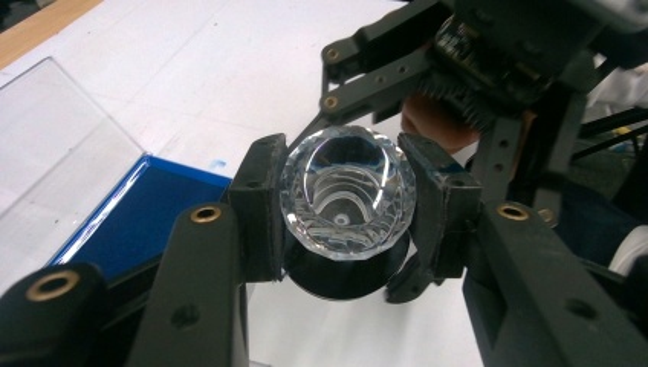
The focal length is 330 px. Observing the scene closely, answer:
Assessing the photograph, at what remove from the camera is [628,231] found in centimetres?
30.9

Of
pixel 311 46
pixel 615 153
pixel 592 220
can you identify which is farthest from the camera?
pixel 615 153

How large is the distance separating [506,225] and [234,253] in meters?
0.057

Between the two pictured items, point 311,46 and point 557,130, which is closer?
point 557,130

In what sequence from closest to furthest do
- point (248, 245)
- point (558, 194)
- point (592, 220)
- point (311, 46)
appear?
point (248, 245) → point (558, 194) → point (592, 220) → point (311, 46)

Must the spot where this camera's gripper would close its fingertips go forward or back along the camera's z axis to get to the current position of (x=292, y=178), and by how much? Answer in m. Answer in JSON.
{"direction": "back", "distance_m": 0.018}

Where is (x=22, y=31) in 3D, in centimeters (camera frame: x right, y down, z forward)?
(-37.7, -19.0, 41.2)

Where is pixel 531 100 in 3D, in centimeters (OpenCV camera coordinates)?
(7.9, -3.2, 12.7)

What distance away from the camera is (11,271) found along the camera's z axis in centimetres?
21.4

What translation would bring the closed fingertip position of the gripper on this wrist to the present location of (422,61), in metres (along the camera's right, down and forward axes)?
(0.036, -0.046, 0.031)

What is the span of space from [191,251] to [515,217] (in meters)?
0.069

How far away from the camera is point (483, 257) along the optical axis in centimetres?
7.4

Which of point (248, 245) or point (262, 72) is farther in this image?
point (262, 72)

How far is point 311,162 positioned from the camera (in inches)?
3.50

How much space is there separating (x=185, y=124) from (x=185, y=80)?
0.066m

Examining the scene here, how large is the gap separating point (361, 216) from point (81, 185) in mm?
260

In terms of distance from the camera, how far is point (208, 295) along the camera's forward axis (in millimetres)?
54

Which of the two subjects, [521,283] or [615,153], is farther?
[615,153]

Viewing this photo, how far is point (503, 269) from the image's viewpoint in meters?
0.064

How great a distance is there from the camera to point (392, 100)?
0.477ft

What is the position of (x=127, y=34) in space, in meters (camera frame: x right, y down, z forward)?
(-0.230, -0.175, 0.385)

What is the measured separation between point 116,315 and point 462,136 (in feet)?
0.520

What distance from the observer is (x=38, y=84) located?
0.651 ft

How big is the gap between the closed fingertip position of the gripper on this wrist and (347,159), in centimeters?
1.8

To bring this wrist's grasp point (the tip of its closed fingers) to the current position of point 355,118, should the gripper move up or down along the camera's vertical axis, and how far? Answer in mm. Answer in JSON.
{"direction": "up", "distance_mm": 24}

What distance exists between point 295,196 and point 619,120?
1478mm

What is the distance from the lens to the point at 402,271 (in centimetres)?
12.4
